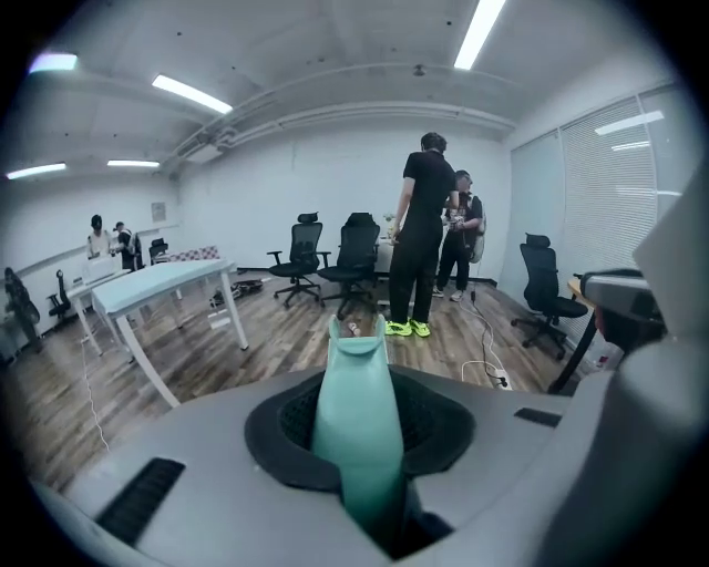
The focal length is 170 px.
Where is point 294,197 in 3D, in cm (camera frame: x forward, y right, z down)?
(283.2, -115.0, -160.8)

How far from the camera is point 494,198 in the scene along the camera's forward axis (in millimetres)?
2137

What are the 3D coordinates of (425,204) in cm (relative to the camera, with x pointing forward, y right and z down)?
(106.1, 49.5, -55.6)

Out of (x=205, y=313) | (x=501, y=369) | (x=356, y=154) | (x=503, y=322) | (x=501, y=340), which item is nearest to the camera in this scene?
(x=501, y=369)

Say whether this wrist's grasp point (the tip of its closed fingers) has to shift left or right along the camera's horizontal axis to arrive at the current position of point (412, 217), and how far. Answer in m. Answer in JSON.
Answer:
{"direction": "right", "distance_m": 0.406}

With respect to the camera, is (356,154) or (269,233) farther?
(269,233)

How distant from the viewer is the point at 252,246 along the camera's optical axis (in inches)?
129.34

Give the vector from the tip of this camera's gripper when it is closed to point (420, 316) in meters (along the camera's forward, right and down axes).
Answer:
(1.287, 0.561, 0.236)

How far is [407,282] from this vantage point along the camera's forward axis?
1296mm

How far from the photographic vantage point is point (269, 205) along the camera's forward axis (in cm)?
293.8

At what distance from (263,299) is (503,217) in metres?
4.006

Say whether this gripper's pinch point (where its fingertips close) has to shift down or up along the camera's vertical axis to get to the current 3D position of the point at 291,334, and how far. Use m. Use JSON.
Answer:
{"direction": "down", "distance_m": 0.415}

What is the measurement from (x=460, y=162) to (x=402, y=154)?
0.960 metres

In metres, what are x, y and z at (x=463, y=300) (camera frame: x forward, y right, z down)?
(2.051, 1.478, 0.239)

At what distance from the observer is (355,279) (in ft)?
5.257

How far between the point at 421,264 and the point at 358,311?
888mm

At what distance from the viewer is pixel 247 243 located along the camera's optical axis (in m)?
3.273

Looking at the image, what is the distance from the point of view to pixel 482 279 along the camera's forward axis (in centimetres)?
262.2

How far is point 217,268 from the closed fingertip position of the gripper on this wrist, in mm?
1224

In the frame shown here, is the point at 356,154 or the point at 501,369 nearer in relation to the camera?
the point at 501,369

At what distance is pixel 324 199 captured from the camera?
2771mm

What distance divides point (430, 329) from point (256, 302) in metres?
2.084

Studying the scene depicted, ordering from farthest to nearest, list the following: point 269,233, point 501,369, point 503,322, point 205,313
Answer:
point 269,233, point 205,313, point 503,322, point 501,369

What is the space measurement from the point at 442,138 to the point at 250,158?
3.640 meters

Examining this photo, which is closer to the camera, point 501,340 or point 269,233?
point 501,340

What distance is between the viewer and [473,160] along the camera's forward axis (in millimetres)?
2036

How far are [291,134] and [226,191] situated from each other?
75.62 inches
